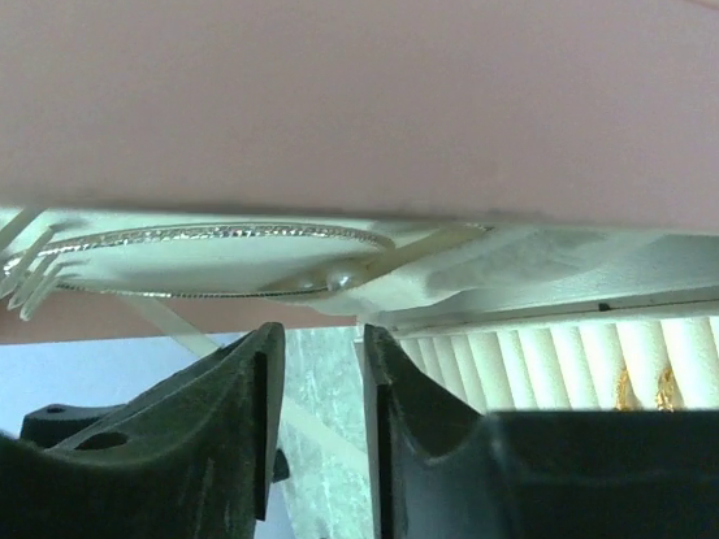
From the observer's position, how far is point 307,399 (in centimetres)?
61.1

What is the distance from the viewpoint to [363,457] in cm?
51.4

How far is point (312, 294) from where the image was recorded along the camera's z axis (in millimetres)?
218

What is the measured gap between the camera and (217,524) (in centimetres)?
7.9

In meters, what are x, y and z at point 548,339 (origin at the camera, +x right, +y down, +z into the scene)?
(0.064, 0.024, 0.193)

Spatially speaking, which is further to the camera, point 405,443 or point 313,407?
point 313,407

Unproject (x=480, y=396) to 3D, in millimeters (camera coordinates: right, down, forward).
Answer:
(49, 52, 231)

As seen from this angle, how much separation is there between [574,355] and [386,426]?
0.374 ft

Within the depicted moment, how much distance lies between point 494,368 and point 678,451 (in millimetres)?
191

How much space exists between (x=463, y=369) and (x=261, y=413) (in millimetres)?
133

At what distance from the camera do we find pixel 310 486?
665 millimetres

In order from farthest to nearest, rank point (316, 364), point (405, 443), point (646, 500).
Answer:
point (316, 364) → point (405, 443) → point (646, 500)

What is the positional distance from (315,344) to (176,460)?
0.500 metres

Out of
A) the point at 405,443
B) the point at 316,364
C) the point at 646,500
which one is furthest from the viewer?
the point at 316,364

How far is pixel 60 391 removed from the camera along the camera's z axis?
718 millimetres

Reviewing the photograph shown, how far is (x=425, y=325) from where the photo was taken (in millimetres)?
254

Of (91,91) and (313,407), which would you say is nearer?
(91,91)

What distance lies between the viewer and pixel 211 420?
84 mm

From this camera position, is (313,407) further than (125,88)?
Yes

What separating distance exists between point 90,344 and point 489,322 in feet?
2.230

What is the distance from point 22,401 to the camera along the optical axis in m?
0.697

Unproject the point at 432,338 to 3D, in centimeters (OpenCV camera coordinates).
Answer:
(3.3, 3.1, 25.5)

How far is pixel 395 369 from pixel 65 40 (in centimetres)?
8.3
